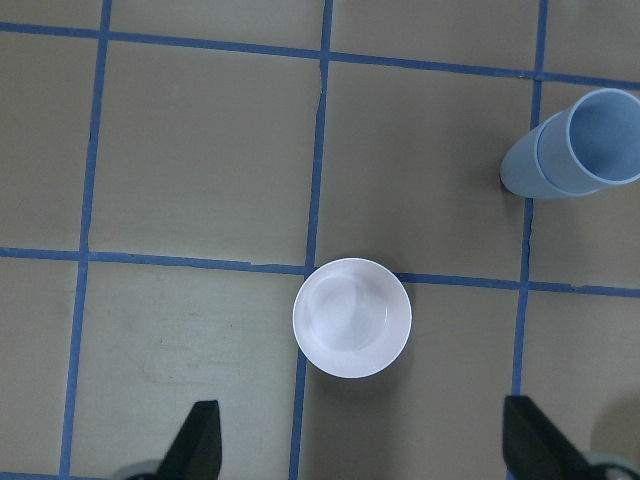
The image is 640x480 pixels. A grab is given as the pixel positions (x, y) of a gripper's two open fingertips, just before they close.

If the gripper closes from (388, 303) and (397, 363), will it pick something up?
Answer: No

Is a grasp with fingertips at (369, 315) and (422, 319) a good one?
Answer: Yes

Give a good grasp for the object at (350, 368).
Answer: [[362, 306], [426, 306]]

